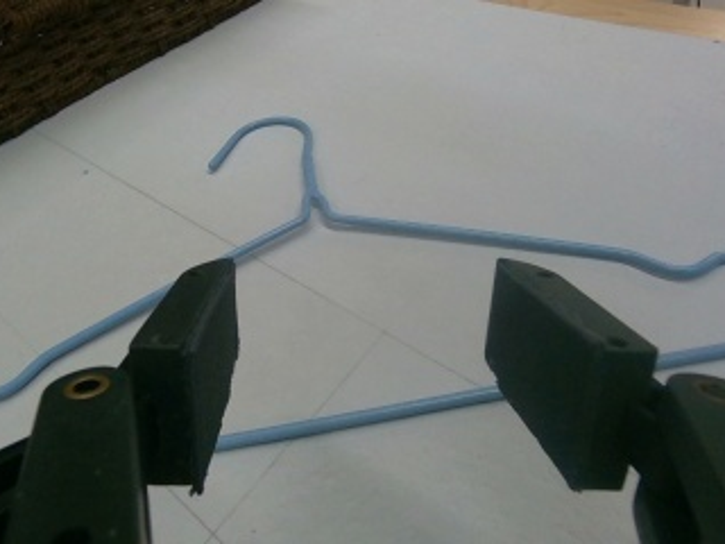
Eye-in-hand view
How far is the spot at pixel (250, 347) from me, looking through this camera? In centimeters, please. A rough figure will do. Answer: 19 cm
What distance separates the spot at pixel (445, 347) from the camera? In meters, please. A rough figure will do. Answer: 0.19 m
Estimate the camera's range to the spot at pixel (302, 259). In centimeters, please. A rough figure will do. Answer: 22 cm
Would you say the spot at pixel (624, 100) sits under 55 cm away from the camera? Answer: yes
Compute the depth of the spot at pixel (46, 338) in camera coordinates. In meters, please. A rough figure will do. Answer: 0.20 m
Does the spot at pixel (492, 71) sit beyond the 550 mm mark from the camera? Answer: no
